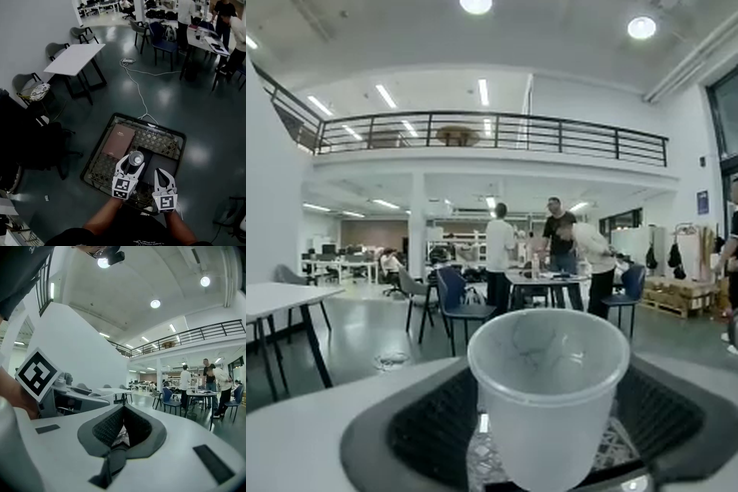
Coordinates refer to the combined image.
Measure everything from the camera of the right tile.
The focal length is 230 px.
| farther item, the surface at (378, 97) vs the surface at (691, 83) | surface at (378, 97) |
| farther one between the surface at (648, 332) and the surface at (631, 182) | surface at (631, 182) |
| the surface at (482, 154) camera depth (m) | 3.91 |
